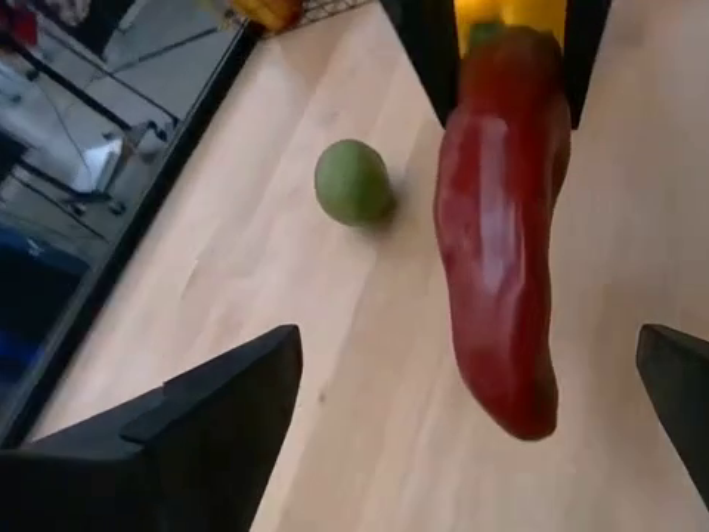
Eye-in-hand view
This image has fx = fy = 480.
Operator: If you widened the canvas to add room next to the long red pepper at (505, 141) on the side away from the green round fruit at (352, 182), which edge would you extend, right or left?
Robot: right
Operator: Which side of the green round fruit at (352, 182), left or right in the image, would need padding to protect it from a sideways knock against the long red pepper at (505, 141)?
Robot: right
